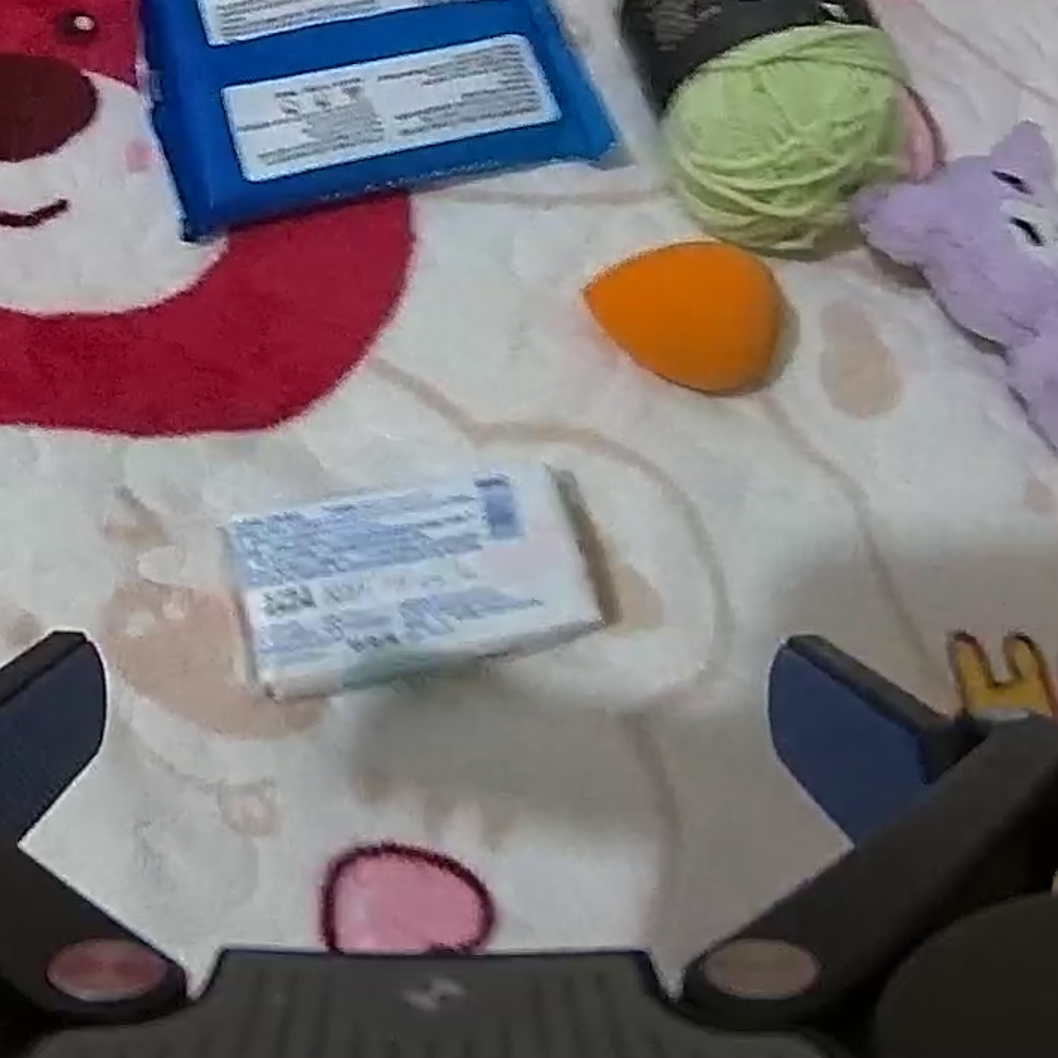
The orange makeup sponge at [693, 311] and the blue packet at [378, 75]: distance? 110 millimetres
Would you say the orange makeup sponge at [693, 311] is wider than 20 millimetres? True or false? True
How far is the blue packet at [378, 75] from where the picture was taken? 307 millimetres
